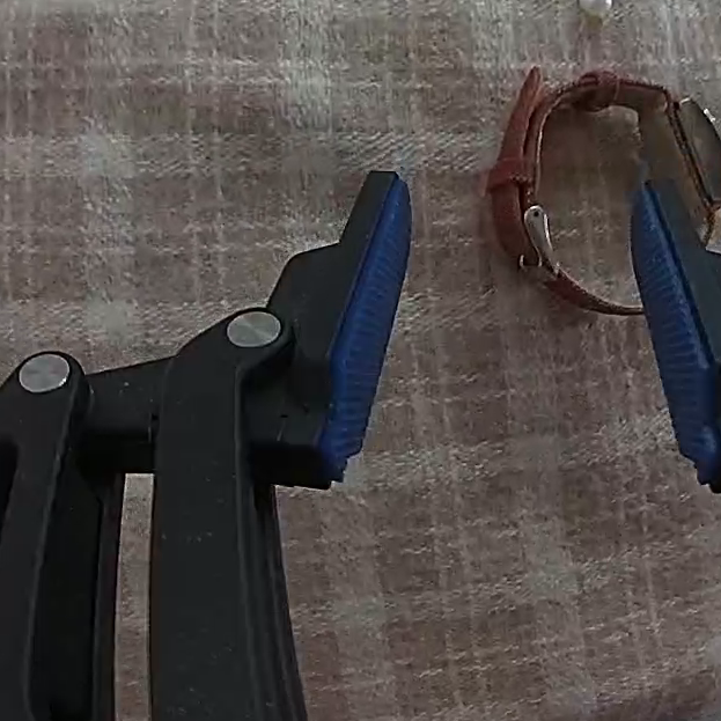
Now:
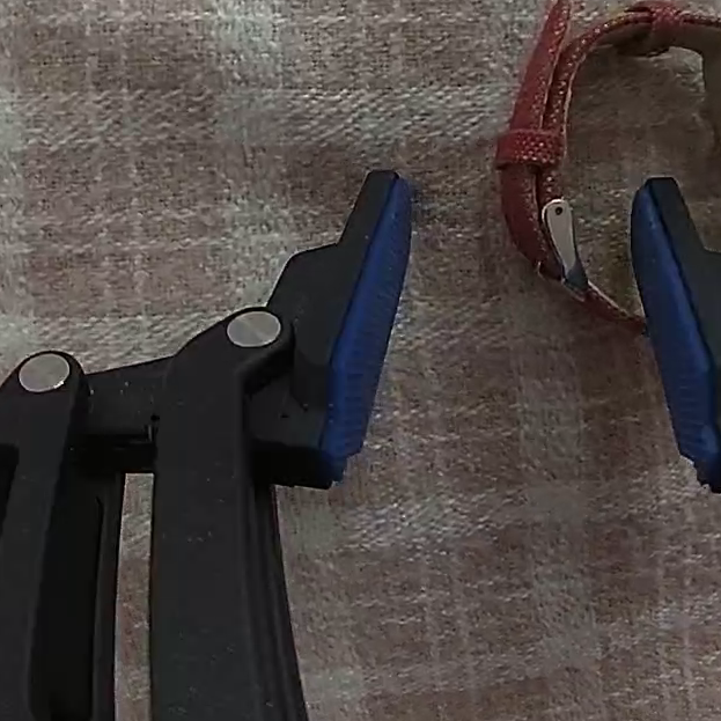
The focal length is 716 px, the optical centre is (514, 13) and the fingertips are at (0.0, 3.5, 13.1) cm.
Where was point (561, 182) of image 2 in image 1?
[536, 204]
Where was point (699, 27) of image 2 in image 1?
[634, 88]
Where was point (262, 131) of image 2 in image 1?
[316, 162]
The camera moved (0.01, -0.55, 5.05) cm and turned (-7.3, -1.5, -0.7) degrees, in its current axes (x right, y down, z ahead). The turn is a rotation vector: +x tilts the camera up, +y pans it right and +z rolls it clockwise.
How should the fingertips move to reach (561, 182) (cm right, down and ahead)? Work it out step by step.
Match in image 1: (536, 204)
Lens distortion: small
Without the rotation = (536, 204) rotated by (7.3, 1.5, 0.7) degrees = (552, 110)
Disparity in y = 110 - 182 = -72 px
Pixels from centre = 110 - 13 = 97 px
Depth = (focal length * move down - pixels from centre * move ahead) / disparity = (716 * (-0.55) - 97 * 5.05) / (-72) = (-393.8 - 489.85) / (-72) = -883.65 / (-72) = 12.3 cm
Right of the camera = (x - centre x) * depth / focal length = (561 - 514) * 12.3 / 716 = 0.8 cm
Down from the camera = (y - centre y) * depth / focal length = (182 - 13) * 12.3 / 716 = 2.9 cm
Offset = (right, down, depth) - fingertips = (0.8, 2.9, 12.3) - (0.0, 3.5, 13.1) = (0.8, -0.6, -0.8) cm
Between the fingers? yes
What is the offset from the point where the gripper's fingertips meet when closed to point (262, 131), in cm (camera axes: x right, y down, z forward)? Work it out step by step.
Match in image 1: (316, 162)
Lens distortion: significant, but it mostly cancels in the depth
Without the rotation = (316, 162) rotated by (7.3, 1.5, 0.7) degrees = (338, 66)
Disparity in x = 338 - 262 = 76 px
Pixels from centre = 338 - 514 = -176 px
Depth = (focal length * move right - pixels from centre * move ahead) / disparity = (716 * 0.01 - (-176) * 5.05) / 76 = (7.16 - (-888.8)) / 76 = 895.96 / 76 = 11.8 cm
Right of the camera ≈ -4.4 cm
Down from the camera ≈ 2.1 cm
Offset = (right, down, depth) - fingertips = (-4.4, 2.1, 11.8) - (0.0, 3.5, 13.1) = (-4.4, -1.4, -1.3) cm
Between the fingers? maybe
